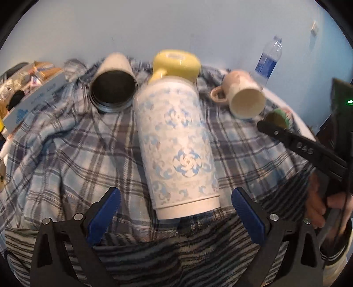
nearer to lens (the dark metal tumbler near [114, 90] / the tall white paper cup near [176, 145]) - The tall white paper cup
object width the tall white paper cup near [176, 145] - 0.063 m
